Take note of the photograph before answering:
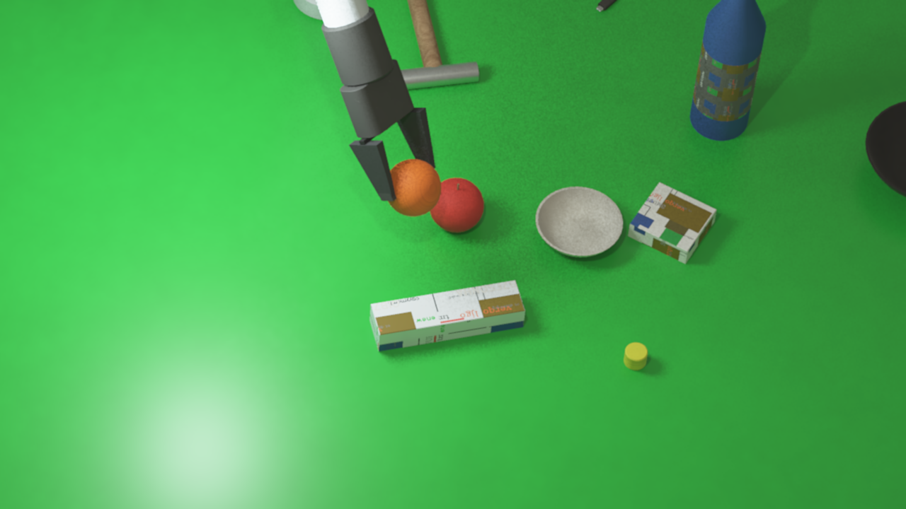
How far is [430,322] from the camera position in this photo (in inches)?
160.54

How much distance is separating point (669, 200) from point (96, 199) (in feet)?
2.377

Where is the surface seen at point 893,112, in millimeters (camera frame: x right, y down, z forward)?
(570, -185, 4318)

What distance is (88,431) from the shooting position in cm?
399.6

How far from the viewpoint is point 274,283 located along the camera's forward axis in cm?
414.5

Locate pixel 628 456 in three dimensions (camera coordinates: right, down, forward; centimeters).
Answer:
(21.2, 24.3, 401.6)

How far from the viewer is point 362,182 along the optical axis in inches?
167.30

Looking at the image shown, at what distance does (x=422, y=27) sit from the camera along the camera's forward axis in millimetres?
4381

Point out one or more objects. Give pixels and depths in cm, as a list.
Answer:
- box [672,223]: 420.2 cm
- hammer [432,56]: 435.1 cm

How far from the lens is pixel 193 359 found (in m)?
4.068

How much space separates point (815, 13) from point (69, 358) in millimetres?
1128

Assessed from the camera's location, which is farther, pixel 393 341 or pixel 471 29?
pixel 471 29

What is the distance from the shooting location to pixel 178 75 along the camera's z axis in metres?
4.341

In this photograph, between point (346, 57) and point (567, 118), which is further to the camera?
point (567, 118)

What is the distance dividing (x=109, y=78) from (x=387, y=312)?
21.01 inches

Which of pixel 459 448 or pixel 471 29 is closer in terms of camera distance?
pixel 459 448

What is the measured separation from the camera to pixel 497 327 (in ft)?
13.487

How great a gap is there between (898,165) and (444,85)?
598 mm
